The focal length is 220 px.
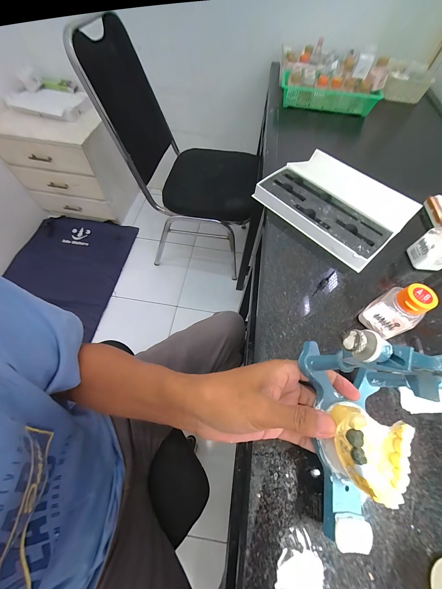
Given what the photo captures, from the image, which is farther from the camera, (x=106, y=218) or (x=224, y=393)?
(x=106, y=218)

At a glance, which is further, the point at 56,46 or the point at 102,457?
the point at 56,46

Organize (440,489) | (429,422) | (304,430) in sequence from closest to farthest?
(304,430) < (440,489) < (429,422)

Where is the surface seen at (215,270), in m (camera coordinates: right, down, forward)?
(-0.032, -0.133, 1.249)

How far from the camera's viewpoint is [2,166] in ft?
3.391

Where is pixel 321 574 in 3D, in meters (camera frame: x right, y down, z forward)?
(0.081, 0.226, 0.179)

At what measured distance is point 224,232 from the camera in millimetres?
945

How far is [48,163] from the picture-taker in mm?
1036

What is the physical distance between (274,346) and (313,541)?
16.7 cm

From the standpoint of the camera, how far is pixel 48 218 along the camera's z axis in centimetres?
131.2

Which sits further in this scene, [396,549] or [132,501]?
[132,501]

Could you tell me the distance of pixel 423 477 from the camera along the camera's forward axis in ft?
0.696

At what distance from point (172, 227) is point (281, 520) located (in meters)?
0.958

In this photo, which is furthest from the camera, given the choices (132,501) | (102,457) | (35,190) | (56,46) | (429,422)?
(35,190)

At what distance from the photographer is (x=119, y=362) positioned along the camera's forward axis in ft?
0.877

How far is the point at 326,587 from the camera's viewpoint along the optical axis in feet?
0.576

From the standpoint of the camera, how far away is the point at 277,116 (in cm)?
72.7

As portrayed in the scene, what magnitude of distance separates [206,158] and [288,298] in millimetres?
1070

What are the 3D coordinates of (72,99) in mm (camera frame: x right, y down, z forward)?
(-678, -893, 1013)

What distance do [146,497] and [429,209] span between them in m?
0.753

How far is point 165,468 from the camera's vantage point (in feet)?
1.585

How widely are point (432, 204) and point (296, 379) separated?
41.1cm

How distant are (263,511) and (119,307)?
43.83 inches
